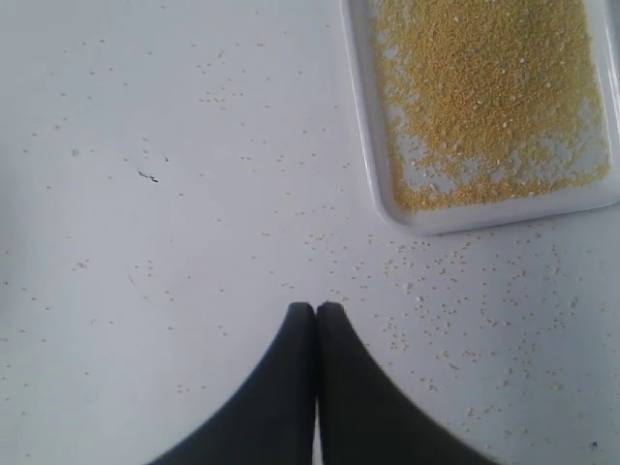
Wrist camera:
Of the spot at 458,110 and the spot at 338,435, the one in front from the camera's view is the spot at 338,435.
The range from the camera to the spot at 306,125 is 0.332 m.
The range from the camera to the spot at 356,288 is 0.329 m.
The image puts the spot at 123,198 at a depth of 0.319 m.
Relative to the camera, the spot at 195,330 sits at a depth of 0.319 m.
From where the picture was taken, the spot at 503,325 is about 0.335 m away.
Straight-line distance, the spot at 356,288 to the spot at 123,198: 0.168 m.
